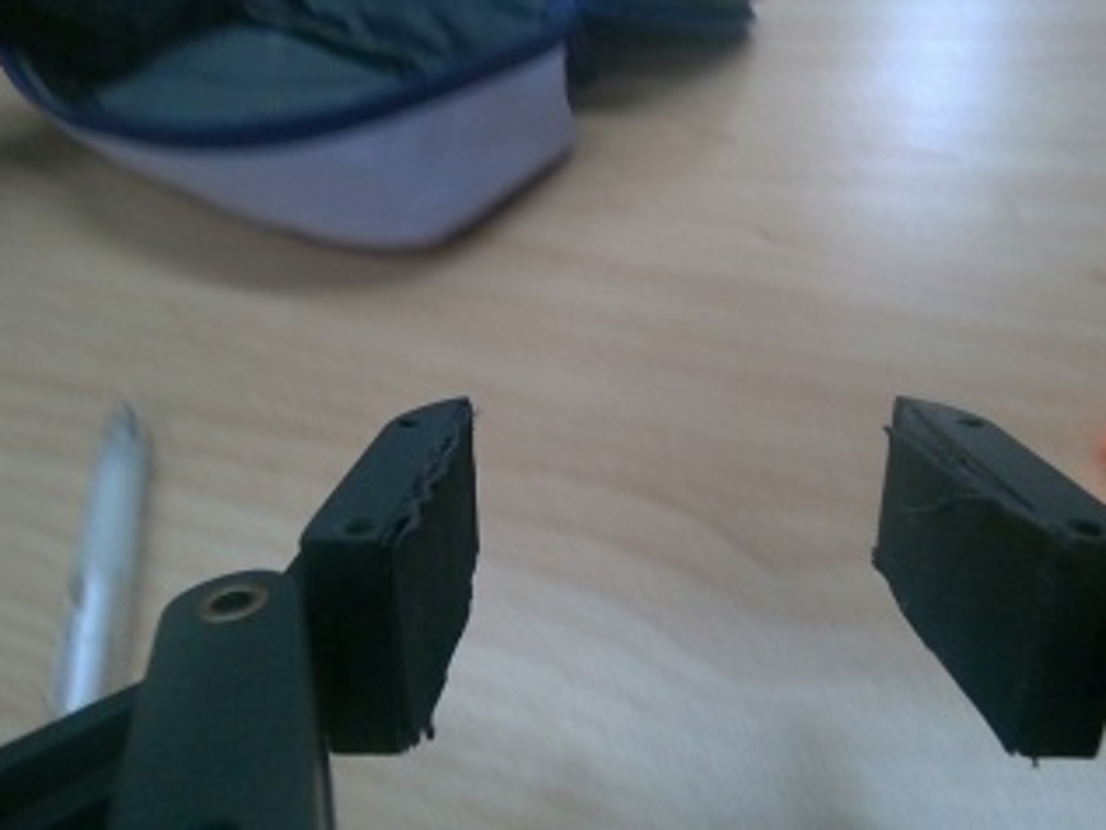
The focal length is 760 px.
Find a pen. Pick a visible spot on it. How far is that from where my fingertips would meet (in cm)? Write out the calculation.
Where the fingertips would meet: pixel (674, 453), depth ≈ 11.2 cm
Pen: pixel (103, 576), depth ≈ 15.9 cm
Forward = object depth - fingertip depth = 15.9 - 11.2 = 4.7 cm
Right of the fingertips ≈ -11.7 cm
Down from the fingertips ≈ 2.9 cm
Total distance = sqrt(forward^2 + right^2 + down^2) = sqrt(4.7^2 + (-11.7)^2 + 2.9^2) = 12.9 cm
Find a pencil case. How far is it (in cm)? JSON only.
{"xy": [351, 113], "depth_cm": 20.3}
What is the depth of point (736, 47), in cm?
30.8
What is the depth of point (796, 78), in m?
0.287
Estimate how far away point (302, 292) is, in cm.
22.7
